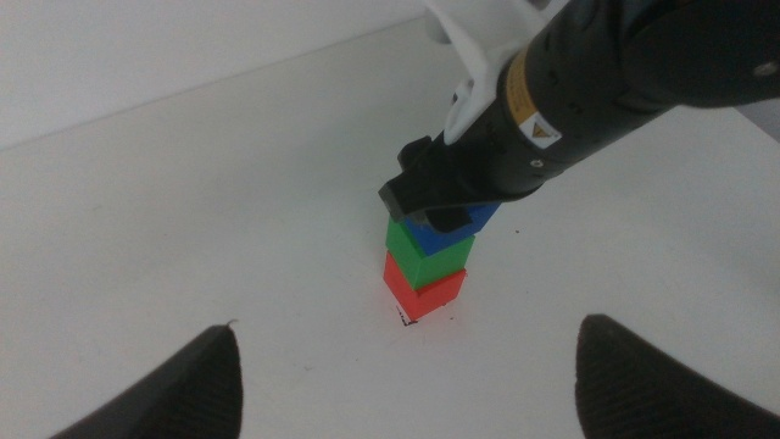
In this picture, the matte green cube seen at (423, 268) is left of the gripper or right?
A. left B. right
B. right
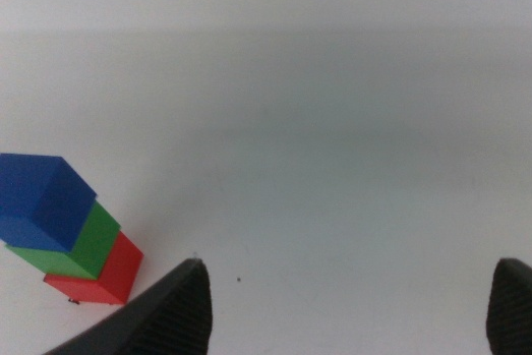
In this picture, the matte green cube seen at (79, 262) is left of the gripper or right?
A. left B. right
A. left
